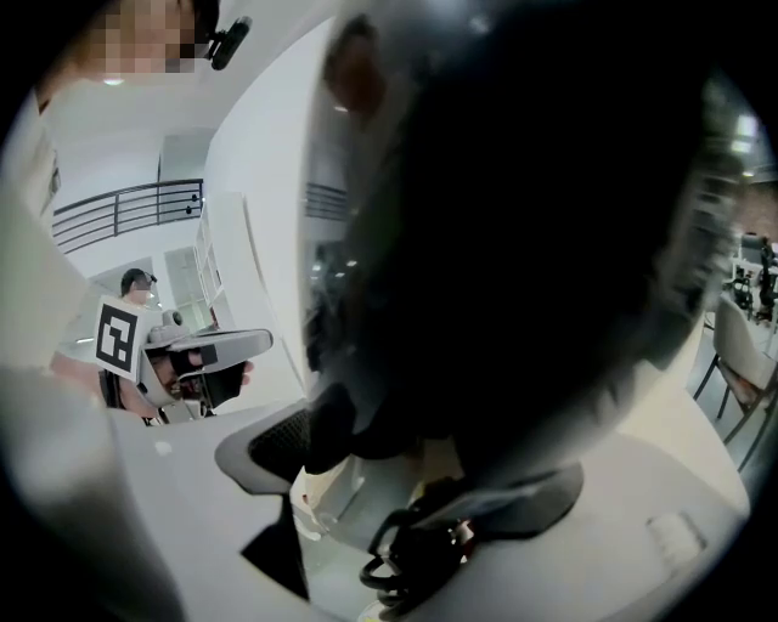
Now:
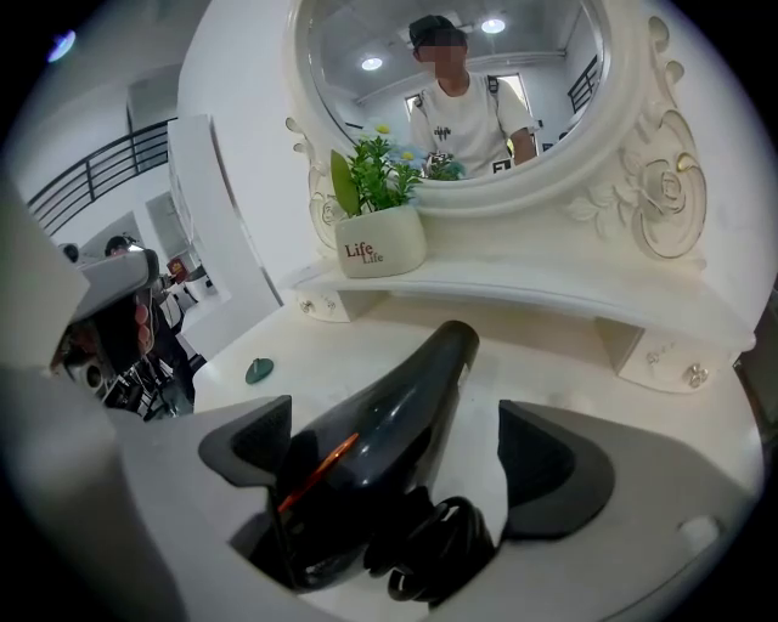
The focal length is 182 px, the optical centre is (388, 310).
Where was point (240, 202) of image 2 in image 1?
[267, 279]
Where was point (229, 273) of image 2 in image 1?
hidden
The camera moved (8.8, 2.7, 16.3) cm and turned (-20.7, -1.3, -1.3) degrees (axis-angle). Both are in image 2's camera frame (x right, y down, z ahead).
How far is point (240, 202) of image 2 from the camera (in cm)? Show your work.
Same point in image 1: (267, 279)
Lens distortion: too large to triangulate
Estimated depth: about 81.1 cm
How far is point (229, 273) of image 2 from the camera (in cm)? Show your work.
Same point in image 1: hidden, so can't triangulate
Estimated depth: about 88.3 cm
